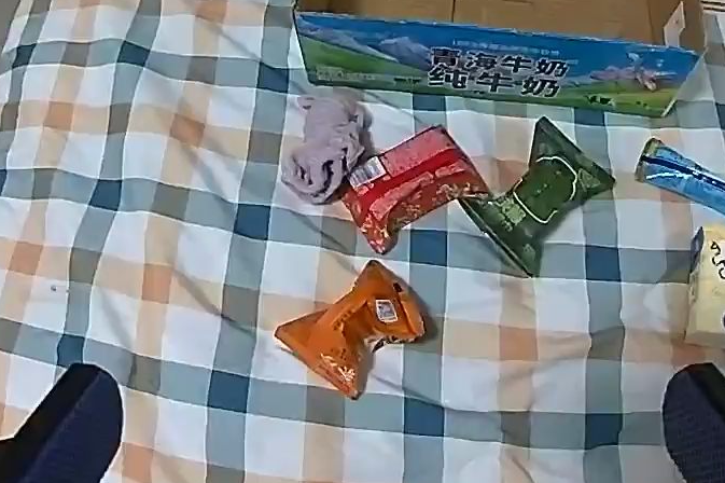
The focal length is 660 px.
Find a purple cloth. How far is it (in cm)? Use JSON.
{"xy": [324, 149], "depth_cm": 49.5}
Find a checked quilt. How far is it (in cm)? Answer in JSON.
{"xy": [190, 478], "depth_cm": 39.6}
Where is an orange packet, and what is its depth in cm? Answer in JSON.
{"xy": [354, 329], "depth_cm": 42.7}
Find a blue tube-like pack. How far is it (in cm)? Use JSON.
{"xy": [724, 192], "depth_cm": 46.7}
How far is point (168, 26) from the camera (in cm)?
56.5
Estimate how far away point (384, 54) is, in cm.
48.4
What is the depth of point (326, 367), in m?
0.423
